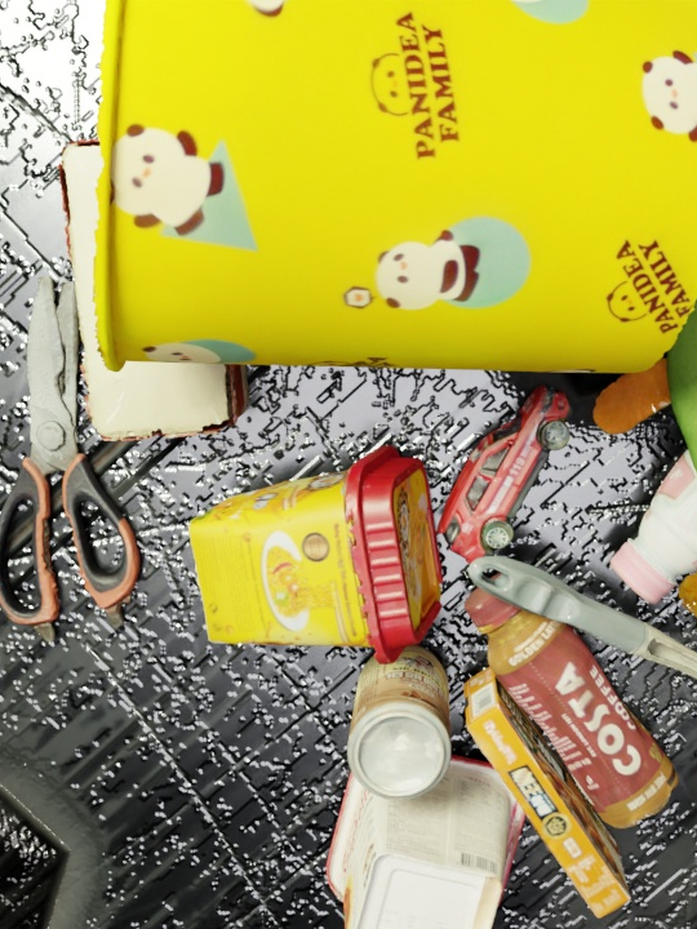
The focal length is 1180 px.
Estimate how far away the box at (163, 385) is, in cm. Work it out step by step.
Edge pixels: (91, 141), (127, 441)
Actual size: about 17.3 cm
Apparent size = sqrt((127 - 91)^2 + (441 - 141)^2) = 302 px
Distance = focal length * actual size / apparent size = 1180 * 17.3 / 302 = 67.6 cm
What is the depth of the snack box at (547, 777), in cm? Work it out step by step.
Edge pixels: (468, 679), (624, 905)
Actual size: about 17.3 cm
Apparent size = sqrt((624 - 468)^2 + (905 - 679)^2) = 275 px
Distance = focal length * actual size / apparent size = 1180 * 17.3 / 275 = 74.2 cm
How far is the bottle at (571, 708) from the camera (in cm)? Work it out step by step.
Edge pixels: (476, 589), (648, 816)
Actual size: about 18.0 cm
Apparent size = sqrt((648 - 476)^2 + (816 - 589)^2) = 285 px
Distance = focal length * actual size / apparent size = 1180 * 18.0 / 285 = 74.5 cm
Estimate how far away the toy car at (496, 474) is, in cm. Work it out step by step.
Edge pixels: (552, 390), (457, 554)
Actual size: about 11.6 cm
Apparent size = sqrt((552 - 457)^2 + (554 - 390)^2) = 190 px
Distance = focal length * actual size / apparent size = 1180 * 11.6 / 190 = 72.0 cm
